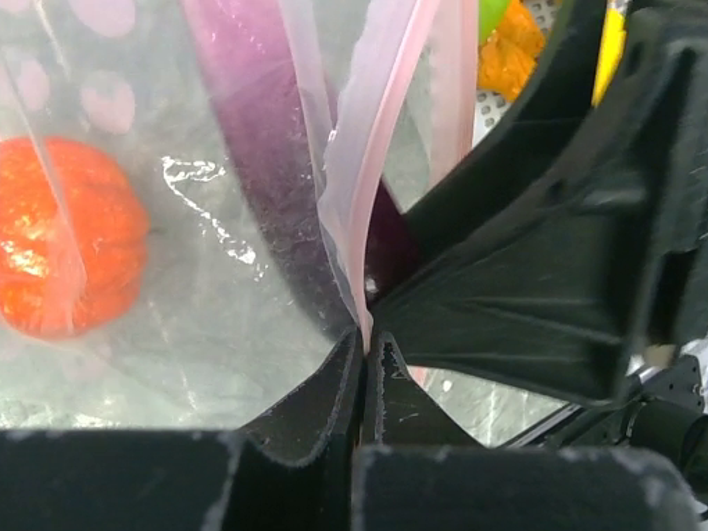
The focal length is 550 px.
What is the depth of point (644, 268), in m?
0.132
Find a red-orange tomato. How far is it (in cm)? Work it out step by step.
Pixel: (52, 266)
Edge pixels: (47, 338), (63, 139)
Span in pixels = √((63 − 47)² + (338 − 139)²) = 200 px
Real span ≈ 10.4 cm
Distance from the camera = focal length × real span ÷ span in pixels = 550 × 10.4 ÷ 200 = 28.6 cm
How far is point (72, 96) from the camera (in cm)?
28.2
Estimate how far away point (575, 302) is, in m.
0.151
